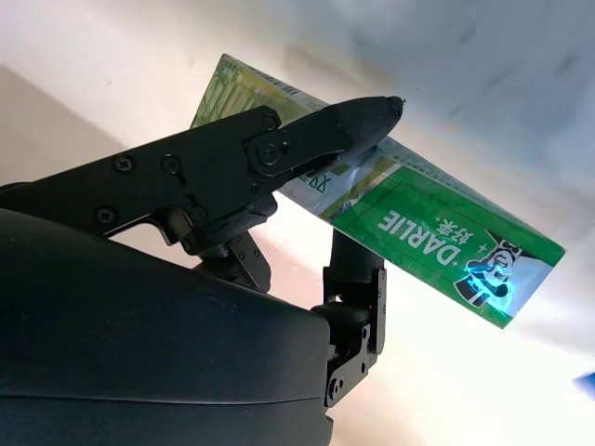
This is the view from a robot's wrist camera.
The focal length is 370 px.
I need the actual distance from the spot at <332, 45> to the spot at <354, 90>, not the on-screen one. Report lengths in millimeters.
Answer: Looks like 23 millimeters.
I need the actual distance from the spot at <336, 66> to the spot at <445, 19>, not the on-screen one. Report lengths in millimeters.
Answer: Looks like 54 millimeters.
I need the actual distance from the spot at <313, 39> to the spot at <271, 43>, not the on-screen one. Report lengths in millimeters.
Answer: Looks like 25 millimeters.
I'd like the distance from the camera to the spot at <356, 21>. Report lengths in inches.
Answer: It's 5.6 inches away.
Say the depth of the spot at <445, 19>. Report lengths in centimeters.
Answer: Depth: 12.3 centimeters.
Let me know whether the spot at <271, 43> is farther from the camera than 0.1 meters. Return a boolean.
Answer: true
